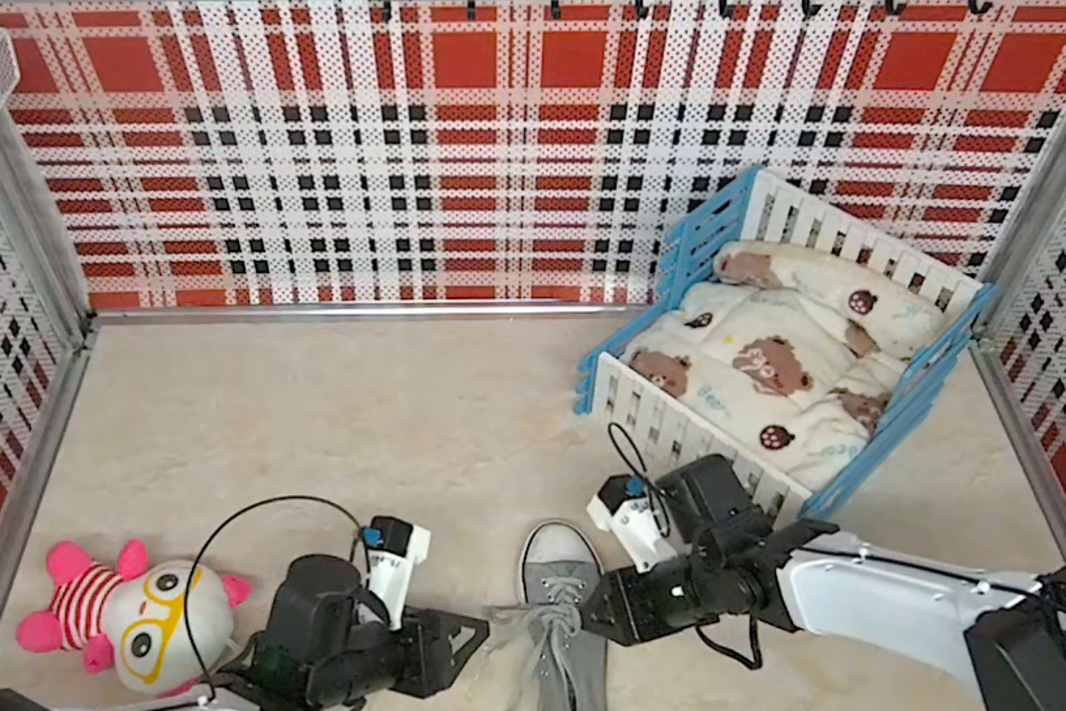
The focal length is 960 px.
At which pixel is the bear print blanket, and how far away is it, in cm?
(807, 363), 103.9 cm
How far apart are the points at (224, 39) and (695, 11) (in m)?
0.49
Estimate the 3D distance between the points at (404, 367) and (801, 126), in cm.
54.2
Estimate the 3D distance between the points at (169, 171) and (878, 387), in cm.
85.0
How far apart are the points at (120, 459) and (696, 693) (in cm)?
68.3
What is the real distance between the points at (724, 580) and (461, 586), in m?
0.34
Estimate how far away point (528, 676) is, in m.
0.92
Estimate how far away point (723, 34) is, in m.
0.99
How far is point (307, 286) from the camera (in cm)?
128.4
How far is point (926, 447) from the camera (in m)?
1.09
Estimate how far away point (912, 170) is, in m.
1.12
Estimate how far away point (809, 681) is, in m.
0.92
